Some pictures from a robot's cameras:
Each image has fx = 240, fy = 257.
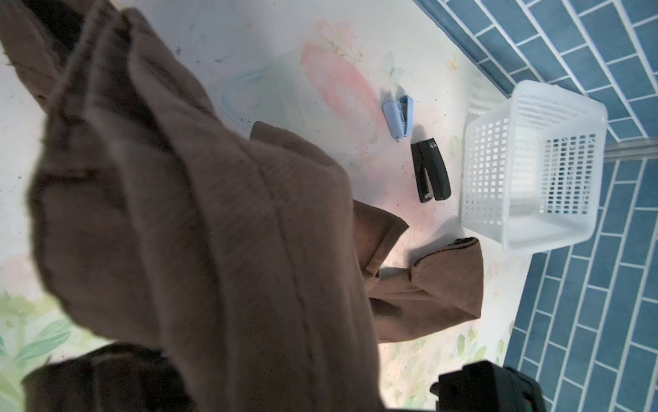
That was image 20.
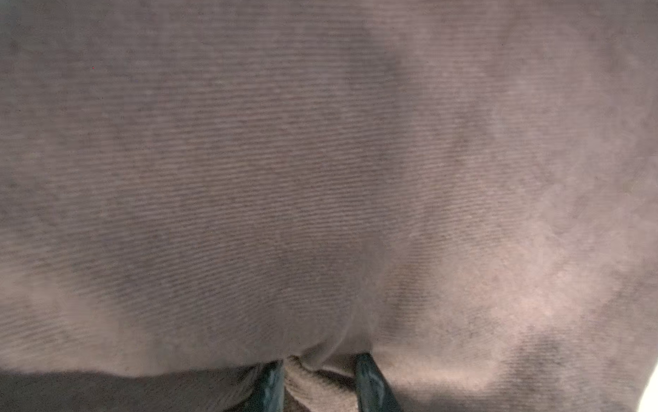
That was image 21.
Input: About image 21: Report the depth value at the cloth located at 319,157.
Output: 63 millimeters.
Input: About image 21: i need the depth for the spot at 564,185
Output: 70 millimeters.
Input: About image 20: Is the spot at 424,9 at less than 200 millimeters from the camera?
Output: Nope.
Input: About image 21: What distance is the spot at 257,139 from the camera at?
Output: 61 millimeters.
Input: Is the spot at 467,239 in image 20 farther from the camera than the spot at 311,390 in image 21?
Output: Yep.
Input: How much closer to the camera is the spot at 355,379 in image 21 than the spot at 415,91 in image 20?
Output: 355 millimeters.
